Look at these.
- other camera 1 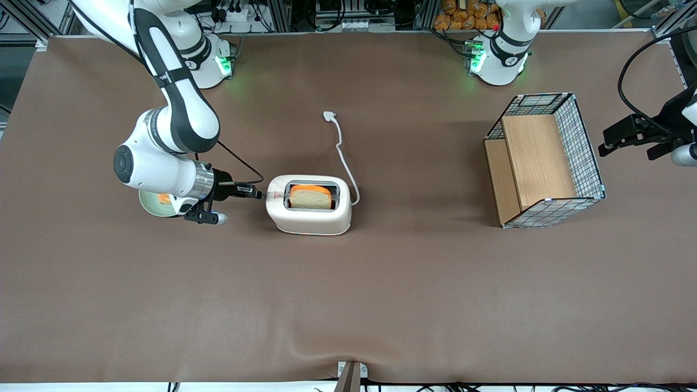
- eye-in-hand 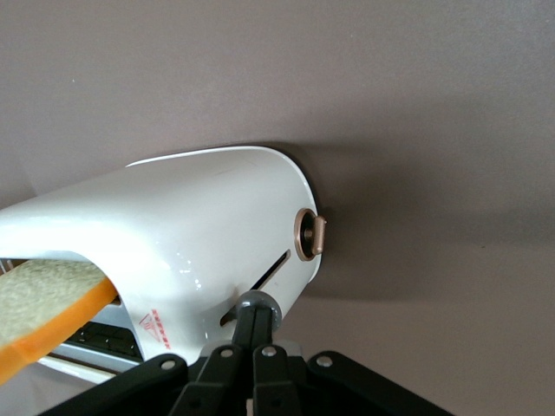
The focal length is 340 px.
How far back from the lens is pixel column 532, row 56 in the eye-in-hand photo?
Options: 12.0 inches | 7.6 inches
7.6 inches
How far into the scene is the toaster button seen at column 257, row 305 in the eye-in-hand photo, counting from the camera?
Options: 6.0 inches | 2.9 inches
6.0 inches
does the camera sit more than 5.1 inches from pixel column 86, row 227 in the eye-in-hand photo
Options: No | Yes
Yes
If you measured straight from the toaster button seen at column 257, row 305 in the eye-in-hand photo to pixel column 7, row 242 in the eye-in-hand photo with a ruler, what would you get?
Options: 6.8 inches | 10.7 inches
6.8 inches
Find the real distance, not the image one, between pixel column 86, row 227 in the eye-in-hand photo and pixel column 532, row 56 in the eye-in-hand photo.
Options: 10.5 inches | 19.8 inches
10.5 inches
